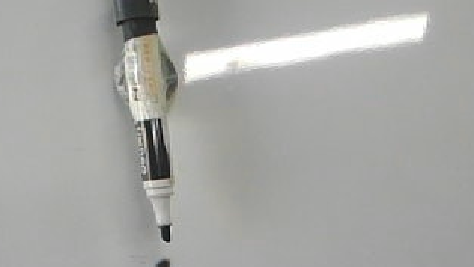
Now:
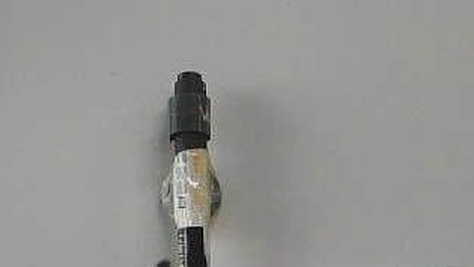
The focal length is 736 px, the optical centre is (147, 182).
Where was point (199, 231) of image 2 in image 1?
[157, 123]
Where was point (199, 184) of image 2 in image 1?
[152, 74]
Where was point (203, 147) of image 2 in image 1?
[153, 31]
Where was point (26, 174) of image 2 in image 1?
out of view
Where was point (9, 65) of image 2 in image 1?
out of view
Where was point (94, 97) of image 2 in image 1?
out of view
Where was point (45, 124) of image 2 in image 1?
out of view
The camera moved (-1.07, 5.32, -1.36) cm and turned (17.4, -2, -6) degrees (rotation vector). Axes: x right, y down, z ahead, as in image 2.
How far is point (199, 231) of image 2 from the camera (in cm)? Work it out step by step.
In image 1: (157, 123)
Lens distortion: small
Without the rotation = (157, 123) rotated by (-17.4, 2, 6) degrees = (178, 352)
Disparity in y = 352 - 231 = 121 px
Pixels from centre = 352 - 182 = 170 px
Depth = (focal length * move down - pixels from centre * move ahead) / disparity = (736 * 5.32 - 170 * (-1.36)) / 121 = (3915.52 - (-231.2)) / 121 = 4146.72 / 121 = 34.3 cm
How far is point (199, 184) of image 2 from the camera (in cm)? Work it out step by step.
In image 1: (152, 74)
Lens distortion: small
Without the rotation = (152, 74) rotated by (-17.4, 2, 6) degrees = (177, 301)
Disparity in y = 301 - 184 = 117 px
Pixels from centre = 301 - 182 = 119 px
Depth = (focal length * move down - pixels from centre * move ahead) / disparity = (736 * 5.32 - 119 * (-1.36)) / 117 = (3915.52 - (-161.84)) / 117 = 4077.36 / 117 = 34.8 cm
